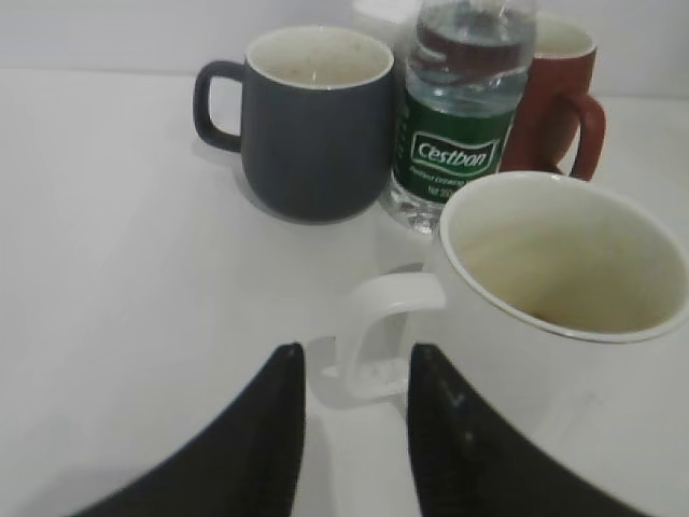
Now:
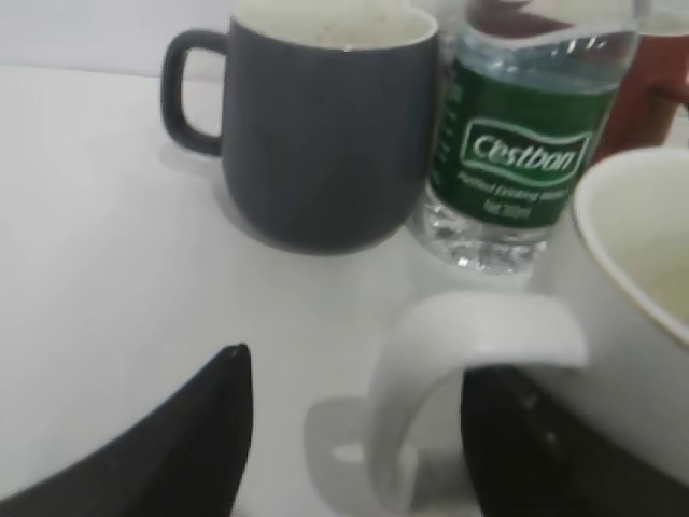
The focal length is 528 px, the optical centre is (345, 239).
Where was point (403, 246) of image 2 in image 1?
[376, 216]
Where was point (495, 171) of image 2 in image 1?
[433, 166]
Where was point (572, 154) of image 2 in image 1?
[484, 155]
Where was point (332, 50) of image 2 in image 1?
[318, 91]
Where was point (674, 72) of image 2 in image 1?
[576, 83]
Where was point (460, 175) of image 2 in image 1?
[411, 168]
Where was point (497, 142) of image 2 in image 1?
[433, 148]
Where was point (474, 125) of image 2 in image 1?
[417, 135]
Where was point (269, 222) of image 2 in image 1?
[279, 203]
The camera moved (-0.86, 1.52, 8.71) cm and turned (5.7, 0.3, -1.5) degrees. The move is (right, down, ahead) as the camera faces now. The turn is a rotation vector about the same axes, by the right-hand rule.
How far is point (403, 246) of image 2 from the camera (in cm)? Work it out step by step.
Same point in image 1: (376, 216)
Lens distortion: small
With the camera's turn undone = (376, 216) rotated by (-5.7, -0.3, 1.5) degrees = (373, 269)
Disparity in x = 373 - 403 = -30 px
Pixels from centre = 373 - 345 = 28 px
Depth = (focal length × move right - pixels from centre × move ahead) / disparity = (528 × (-0.86) - 28 × 8.71) / (-30) = (-454.08 - 243.88) / (-30) = -697.96 / (-30) = 23.3 cm
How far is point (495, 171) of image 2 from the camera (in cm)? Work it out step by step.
Same point in image 1: (433, 166)
Lens distortion: small
With the camera's turn undone = (433, 166) rotated by (-5.7, -0.3, 1.5) degrees = (431, 221)
Disparity in x = 431 - 495 = -64 px
Pixels from centre = 431 - 345 = 86 px
Depth = (focal length × move right - pixels from centre × move ahead) / disparity = (528 × (-0.86) - 86 × 8.71) / (-64) = (-454.08 - 749.06) / (-64) = -1203.14 / (-64) = 18.8 cm
